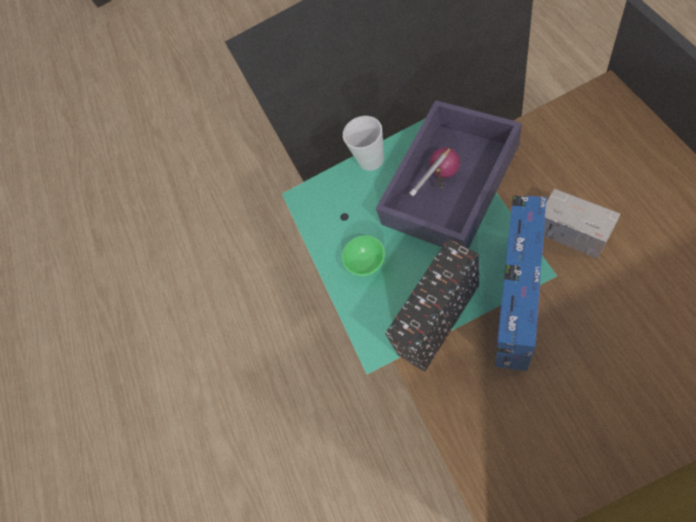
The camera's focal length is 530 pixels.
(1) Between pixel <294, 37> and the box at <578, 223>, which is at greater depth?
[a] the box at <578, 223> [b] pixel <294, 37>
Solution: b
(2) Tell me by how much the pencil at <432, 170> is farther from the camera than pixel <505, 321>.
[a] 0.279 metres [b] 1.146 metres [c] 0.138 metres [d] 0.565 metres
Solution: a
(3) Which has the larger distance to the camera, pixel <111, 276> or pixel <478, 284>?
[a] pixel <478, 284> [b] pixel <111, 276>
Solution: b
(4) Tell me how far into the scene pixel <89, 438> sits, measured from the camera.
[a] 1.169 metres [b] 1.849 metres
Solution: b
